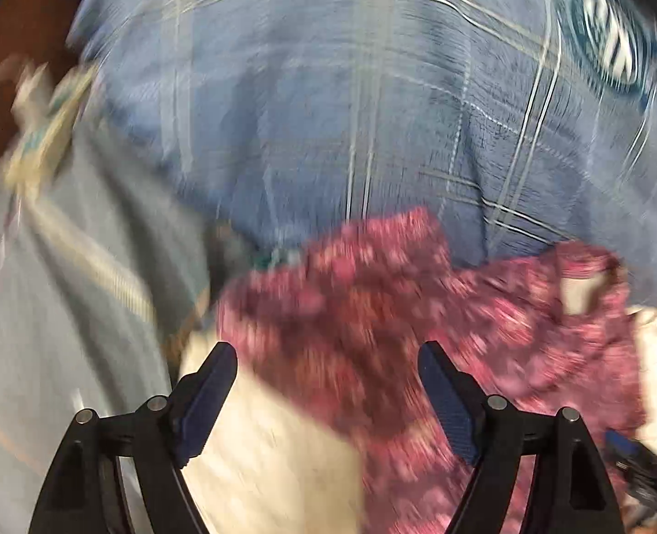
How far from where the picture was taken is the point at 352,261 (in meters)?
0.245

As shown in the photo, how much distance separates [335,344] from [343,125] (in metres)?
0.195

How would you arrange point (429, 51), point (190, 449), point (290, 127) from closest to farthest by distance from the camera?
point (190, 449) < point (429, 51) < point (290, 127)

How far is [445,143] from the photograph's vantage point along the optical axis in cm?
23.7

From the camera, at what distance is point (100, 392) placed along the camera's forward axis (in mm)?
154

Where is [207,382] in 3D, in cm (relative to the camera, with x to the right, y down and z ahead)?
(-4.0, 3.8, 8.3)

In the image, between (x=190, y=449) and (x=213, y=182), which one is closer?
(x=190, y=449)

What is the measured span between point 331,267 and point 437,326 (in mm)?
104

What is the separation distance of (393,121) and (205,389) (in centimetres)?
25.2

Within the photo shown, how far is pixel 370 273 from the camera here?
0.797 feet

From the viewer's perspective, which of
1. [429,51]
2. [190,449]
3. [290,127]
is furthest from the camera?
[290,127]

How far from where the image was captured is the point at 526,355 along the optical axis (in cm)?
20.2

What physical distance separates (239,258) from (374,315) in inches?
6.04

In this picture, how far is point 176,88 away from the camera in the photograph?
22.0cm

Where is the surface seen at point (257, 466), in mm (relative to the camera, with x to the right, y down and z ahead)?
(-61, 171, 194)

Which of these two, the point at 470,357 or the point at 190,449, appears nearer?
the point at 190,449

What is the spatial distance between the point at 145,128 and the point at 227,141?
10.8cm

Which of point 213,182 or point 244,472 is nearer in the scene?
point 244,472

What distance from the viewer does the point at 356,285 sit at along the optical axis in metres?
0.240

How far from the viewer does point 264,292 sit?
0.239 meters

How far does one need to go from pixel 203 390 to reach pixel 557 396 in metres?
0.296

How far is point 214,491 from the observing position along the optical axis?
0.178 metres

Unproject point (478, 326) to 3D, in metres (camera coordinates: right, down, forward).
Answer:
(0.128, 0.051, 0.215)
